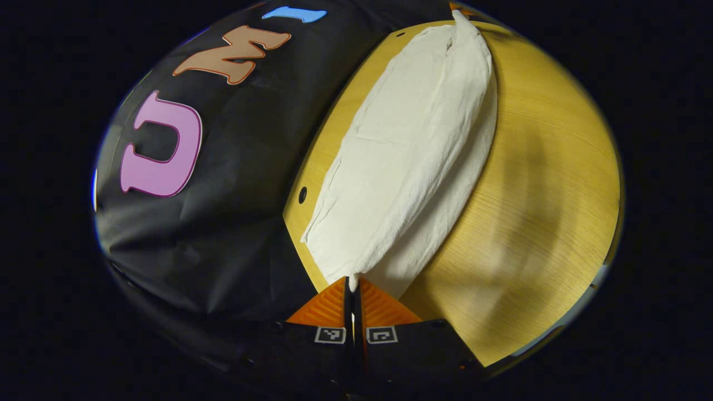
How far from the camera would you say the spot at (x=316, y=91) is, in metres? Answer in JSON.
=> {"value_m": 0.444}
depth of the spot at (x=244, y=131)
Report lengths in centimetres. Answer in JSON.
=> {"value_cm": 36.6}
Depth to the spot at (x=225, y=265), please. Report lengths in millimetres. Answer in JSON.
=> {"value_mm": 421}
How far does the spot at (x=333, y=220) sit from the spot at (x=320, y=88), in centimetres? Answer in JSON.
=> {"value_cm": 47.1}
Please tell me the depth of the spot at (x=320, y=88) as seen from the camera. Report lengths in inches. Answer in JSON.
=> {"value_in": 17.6}
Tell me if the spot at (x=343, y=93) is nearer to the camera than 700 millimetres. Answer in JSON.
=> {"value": true}
